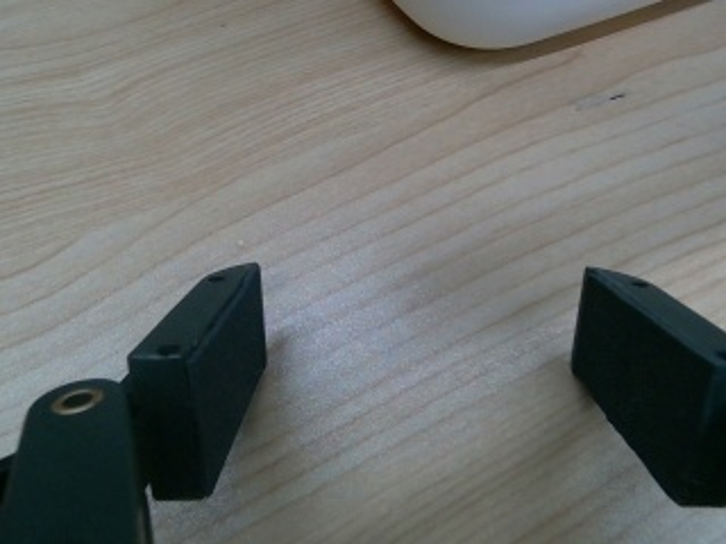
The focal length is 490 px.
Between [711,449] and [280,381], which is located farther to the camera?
[280,381]

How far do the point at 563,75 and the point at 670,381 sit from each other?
0.12 metres

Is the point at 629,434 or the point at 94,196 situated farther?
the point at 94,196

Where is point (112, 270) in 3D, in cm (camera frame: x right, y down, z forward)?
(-6.0, 0.0, 11.9)

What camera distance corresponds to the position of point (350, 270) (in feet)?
0.39

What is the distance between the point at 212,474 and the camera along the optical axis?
70 millimetres

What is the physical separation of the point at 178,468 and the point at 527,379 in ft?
0.23

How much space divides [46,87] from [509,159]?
140 millimetres

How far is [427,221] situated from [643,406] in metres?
0.07

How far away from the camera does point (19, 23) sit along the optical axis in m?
0.17

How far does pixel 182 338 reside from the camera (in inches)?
2.73

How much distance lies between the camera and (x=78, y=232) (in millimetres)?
125

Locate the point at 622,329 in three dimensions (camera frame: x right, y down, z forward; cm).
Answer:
(4.1, 0.9, 7.6)

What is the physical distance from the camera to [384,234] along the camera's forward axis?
0.406 feet

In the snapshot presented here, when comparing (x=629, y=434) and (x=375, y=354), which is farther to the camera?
(x=375, y=354)

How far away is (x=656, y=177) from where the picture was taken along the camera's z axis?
13.2 centimetres

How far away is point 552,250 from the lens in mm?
121

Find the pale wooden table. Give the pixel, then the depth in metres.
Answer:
[121,148], 0.138 metres
